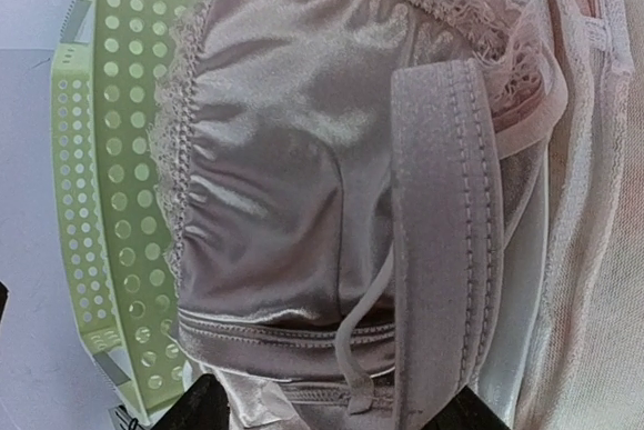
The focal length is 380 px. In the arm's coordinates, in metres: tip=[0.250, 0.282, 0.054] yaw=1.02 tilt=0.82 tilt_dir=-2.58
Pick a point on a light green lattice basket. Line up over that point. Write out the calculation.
Light green lattice basket: at (127, 6)
Spot straight below the gripper: (337, 385)
Gap right in the image ~ -0.158 m
Gap up in the image ~ 0.154 m
Image right, in the arm's axes = (cos(yaw), sin(yaw)) = (cos(1.02), sin(1.02)) = (0.523, 0.852)
Image up, in the arm's axes = (-sin(yaw), cos(yaw)) = (-0.852, 0.523)
Move = gap right * image right + gap up * image up = -0.158 * (0.523, 0.852) + 0.154 * (-0.852, 0.523) = (-0.214, -0.054) m
Goal = tip + move = (0.250, 0.282) + (-0.214, -0.054) = (0.036, 0.228) m
Distance to move = sqrt((-0.214)**2 + (-0.054)**2) = 0.221 m
Lined up to begin with (within 0.02 m)? 0.221 >= 0.02, so no
